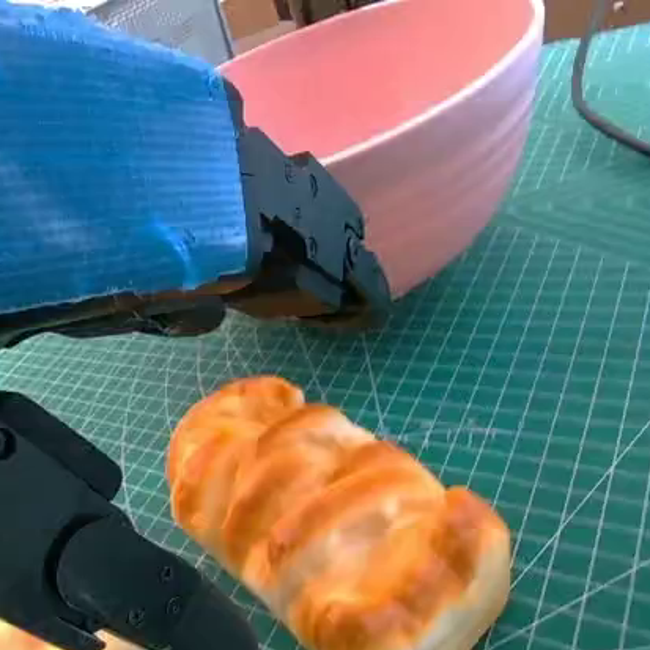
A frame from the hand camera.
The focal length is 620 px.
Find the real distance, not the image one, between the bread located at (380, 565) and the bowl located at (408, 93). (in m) I'd say 0.262m.
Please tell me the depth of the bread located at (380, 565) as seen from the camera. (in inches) Somewhere near 5.6in.
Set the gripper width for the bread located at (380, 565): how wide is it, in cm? I'd put it at 5.3cm.
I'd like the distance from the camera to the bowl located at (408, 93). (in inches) Approximately 12.4in.
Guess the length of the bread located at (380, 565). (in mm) 105mm, roughly.
